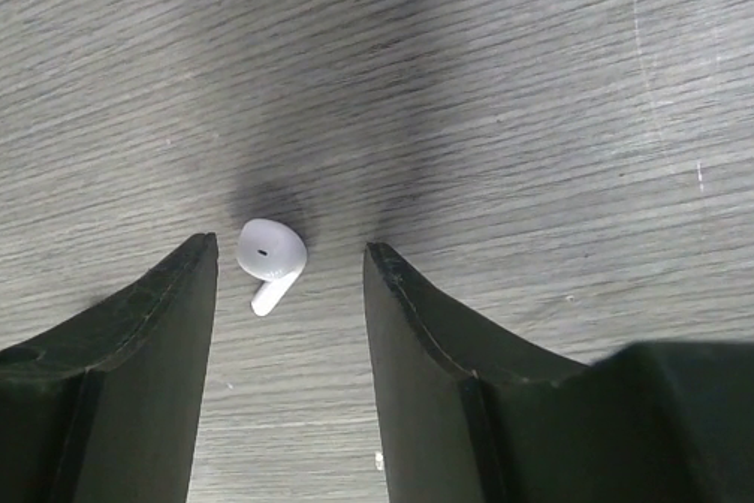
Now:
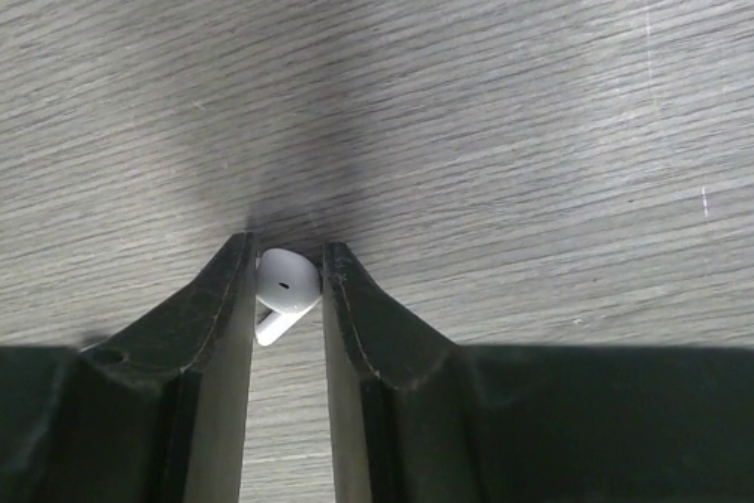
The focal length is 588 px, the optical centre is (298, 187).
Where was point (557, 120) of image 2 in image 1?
[542, 91]
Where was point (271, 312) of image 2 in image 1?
[262, 281]
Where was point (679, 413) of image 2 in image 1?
on the gripper
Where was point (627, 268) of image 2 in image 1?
[619, 244]
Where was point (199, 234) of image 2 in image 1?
[195, 203]
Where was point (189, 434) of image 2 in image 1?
on the gripper
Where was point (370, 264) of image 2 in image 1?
[359, 236]
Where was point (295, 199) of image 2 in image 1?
[284, 170]
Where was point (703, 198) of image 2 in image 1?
[698, 172]
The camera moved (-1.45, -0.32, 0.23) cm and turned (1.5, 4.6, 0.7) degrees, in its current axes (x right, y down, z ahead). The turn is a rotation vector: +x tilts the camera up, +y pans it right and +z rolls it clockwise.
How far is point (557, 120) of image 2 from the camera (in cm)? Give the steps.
Same point in image 1: (542, 91)
Lens distortion: small
Corrected for the turn = (542, 91) rotated by (-1.5, -4.6, -0.7) degrees = (486, 107)
Shift in x = 486 − 557 = -71 px
Pixels from centre = 486 − 298 = 188 px
Depth = (focal length × move right − pixels from centre × move ahead) / shift = (588 × (-1.45) − 188 × 0.23) / (-71) = (-852.6 − 43.24) / (-71) = -895.84 / (-71) = 12.6 cm
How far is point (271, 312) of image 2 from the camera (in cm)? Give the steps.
Same point in image 1: (262, 281)
Lens distortion: small
Corrected for the turn = (262, 281) rotated by (-1.5, -4.6, -0.7) degrees = (215, 298)
Shift in x = 215 − 271 = -56 px
Pixels from centre = 215 − 298 = -83 px
Depth = (focal length × move right − pixels from centre × move ahead) / shift = (588 × (-1.45) − (-83) × 0.23) / (-56) = (-852.6 − (-19.09)) / (-56) = -833.51 / (-56) = 14.9 cm
